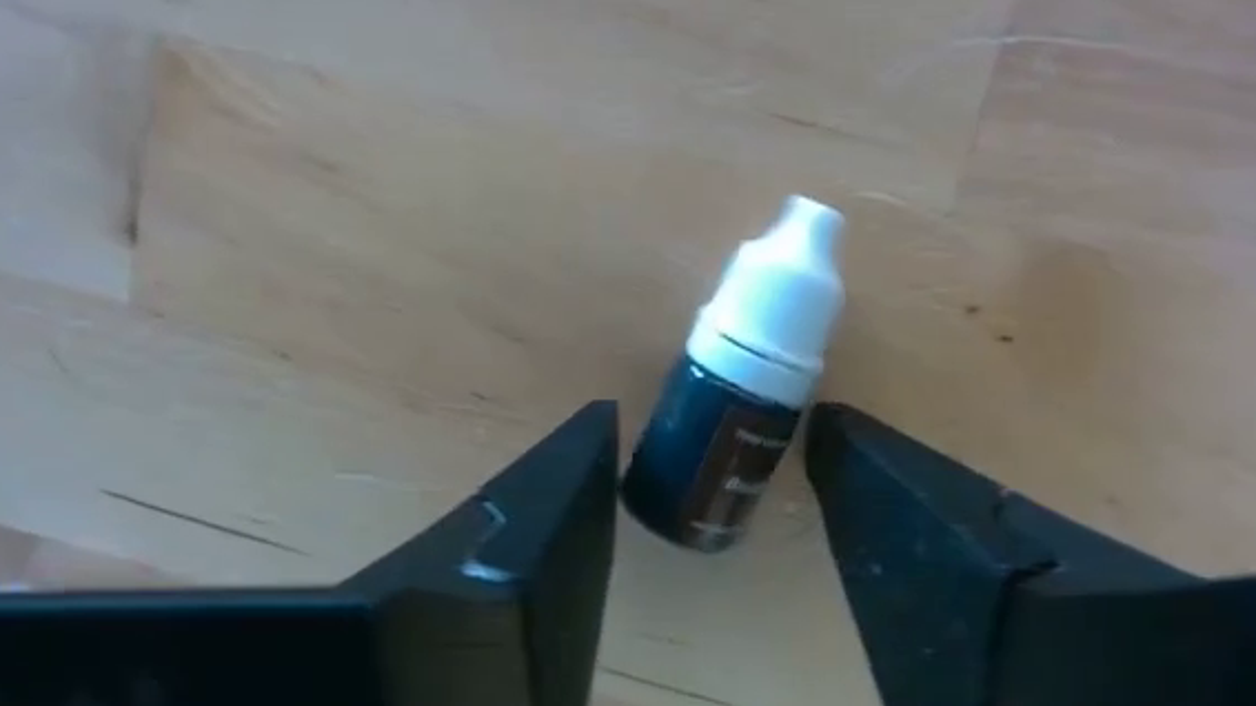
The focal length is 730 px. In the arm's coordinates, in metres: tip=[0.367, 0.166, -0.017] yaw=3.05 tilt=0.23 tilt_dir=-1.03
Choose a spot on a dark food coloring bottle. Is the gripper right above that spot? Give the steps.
Dark food coloring bottle: at (722, 442)
Spot straight below the gripper: (735, 441)
Offset right in the picture ≈ -0.001 m
Offset up in the picture ≈ 0.008 m
Picture right, in the arm's axes = (cos(yaw), sin(yaw)) = (cos(3.05), sin(3.05)) = (-0.996, 0.091)
Picture up, in the arm's axes = (-sin(yaw), cos(yaw)) = (-0.091, -0.996)
Move = offset right × picture right + offset up × picture up = -0.001 × (-0.996, 0.091) + 0.008 × (-0.091, -0.996) = (0.000, -0.008) m
New position = tip + move = (0.367, 0.166) + (0.000, -0.008) = (0.367, 0.158) m
Length of the move = √(0.000² + (-0.008)²) = 0.008 m
Lined up (within 0.02 m)? 0.008 < 0.02, so yes
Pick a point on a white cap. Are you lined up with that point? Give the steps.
White cap: at (780, 285)
Spot straight below the gripper: (735, 441)
Offset right in the picture ≈ 0.005 m
Offset up in the picture ≈ 0.027 m
Picture right, in the arm's axes = (cos(yaw), sin(yaw)) = (cos(3.05), sin(3.05)) = (-0.996, 0.091)
Picture up, in the arm's axes = (-sin(yaw), cos(yaw)) = (-0.091, -0.996)
Move = offset right × picture right + offset up × picture up = 0.005 × (-0.996, 0.091) + 0.027 × (-0.091, -0.996) = (-0.007, -0.026) m
New position = tip + move = (0.367, 0.166) + (-0.007, -0.026) = (0.360, 0.140) m
Length of the move = √((-0.007)² + (-0.026)²) = 0.027 m
Lined up (within 0.02 m)? 0.027 ≥ 0.02, so no
